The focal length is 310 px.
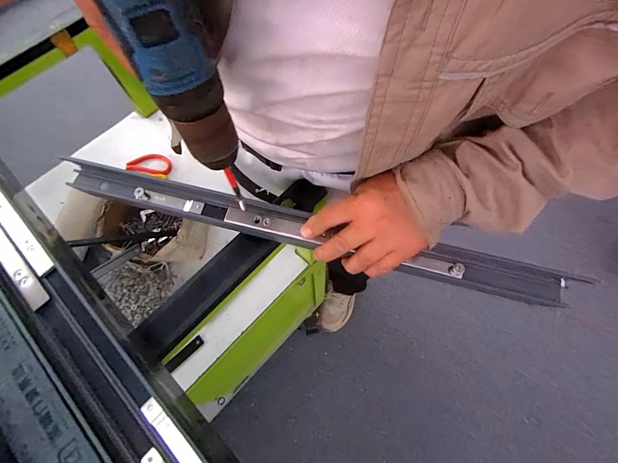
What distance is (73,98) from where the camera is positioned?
0.719m

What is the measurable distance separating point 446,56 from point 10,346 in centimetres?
44.4

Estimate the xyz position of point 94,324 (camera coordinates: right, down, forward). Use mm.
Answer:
(-217, 94, 315)

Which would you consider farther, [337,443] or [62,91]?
[337,443]

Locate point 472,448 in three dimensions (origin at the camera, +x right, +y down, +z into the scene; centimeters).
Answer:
(54.1, 72.0, 103.0)

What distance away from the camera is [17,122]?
608mm

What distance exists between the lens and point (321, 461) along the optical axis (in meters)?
1.016

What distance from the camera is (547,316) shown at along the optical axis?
3.877ft

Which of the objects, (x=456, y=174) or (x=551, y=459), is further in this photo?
(x=551, y=459)

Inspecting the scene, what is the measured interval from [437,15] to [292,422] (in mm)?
1181

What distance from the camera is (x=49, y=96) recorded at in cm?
66.6

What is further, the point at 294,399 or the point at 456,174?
the point at 294,399

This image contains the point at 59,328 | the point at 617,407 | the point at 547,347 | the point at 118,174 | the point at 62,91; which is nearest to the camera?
the point at 59,328

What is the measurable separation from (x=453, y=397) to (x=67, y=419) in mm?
1170

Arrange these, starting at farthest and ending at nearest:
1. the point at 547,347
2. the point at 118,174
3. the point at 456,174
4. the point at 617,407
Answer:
the point at 547,347, the point at 617,407, the point at 118,174, the point at 456,174

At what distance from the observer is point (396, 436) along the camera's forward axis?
1058 millimetres

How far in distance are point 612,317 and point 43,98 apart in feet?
6.064

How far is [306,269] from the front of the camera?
0.610 metres

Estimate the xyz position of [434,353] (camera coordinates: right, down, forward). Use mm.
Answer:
(464, 452, 1154)

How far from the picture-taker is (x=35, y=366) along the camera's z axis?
0.300 meters

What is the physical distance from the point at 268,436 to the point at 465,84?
1160 millimetres

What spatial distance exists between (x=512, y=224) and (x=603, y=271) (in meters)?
1.425

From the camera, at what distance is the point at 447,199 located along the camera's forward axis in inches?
11.27
